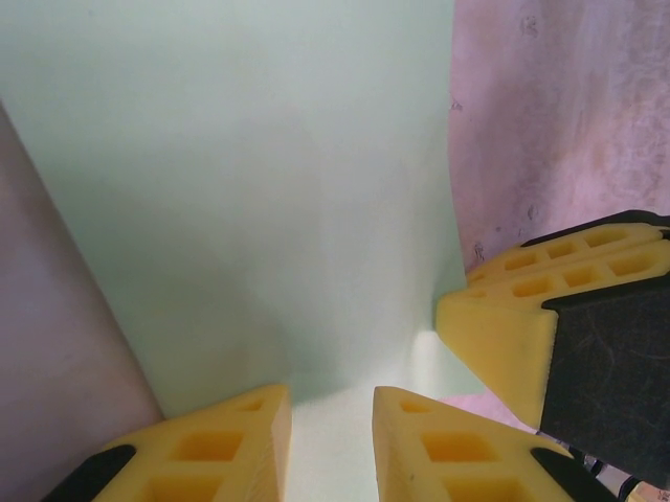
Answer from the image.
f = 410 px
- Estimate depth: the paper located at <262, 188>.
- 81 millimetres
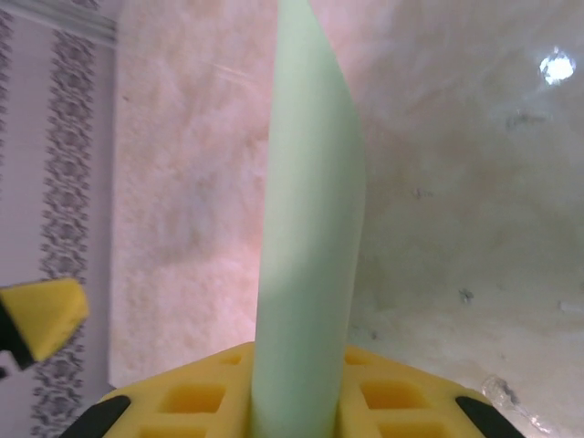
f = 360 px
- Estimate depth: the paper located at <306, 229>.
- 63 millimetres
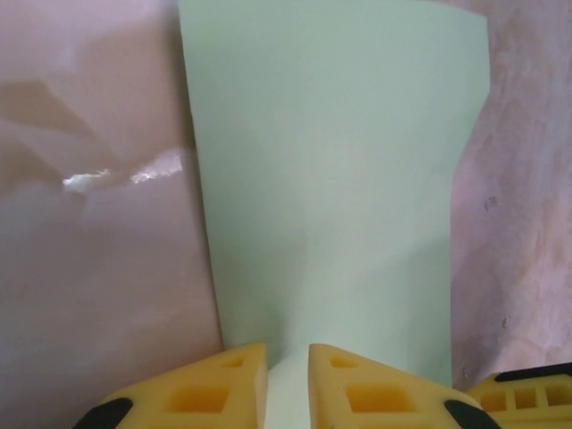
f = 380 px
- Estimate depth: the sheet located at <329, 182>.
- 106 millimetres
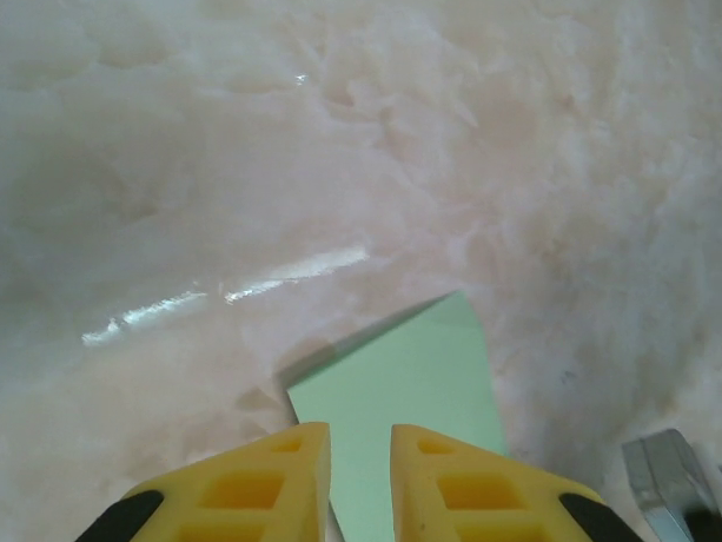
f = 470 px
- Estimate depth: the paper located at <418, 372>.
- 193 millimetres
